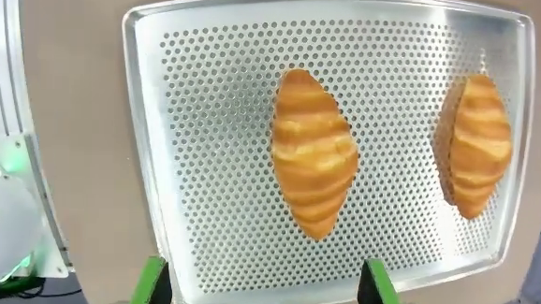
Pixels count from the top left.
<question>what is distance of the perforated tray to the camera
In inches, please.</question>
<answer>10.5 inches</answer>
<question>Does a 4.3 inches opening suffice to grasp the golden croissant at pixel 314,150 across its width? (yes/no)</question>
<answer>yes</answer>
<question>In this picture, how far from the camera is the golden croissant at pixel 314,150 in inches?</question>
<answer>9.8 inches</answer>
